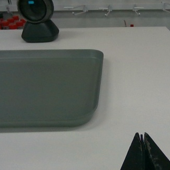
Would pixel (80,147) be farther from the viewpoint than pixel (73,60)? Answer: No.
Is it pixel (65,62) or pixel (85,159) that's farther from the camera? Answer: Pixel (65,62).
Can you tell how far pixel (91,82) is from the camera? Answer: 0.384 m.
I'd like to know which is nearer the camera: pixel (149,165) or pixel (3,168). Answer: Pixel (149,165).
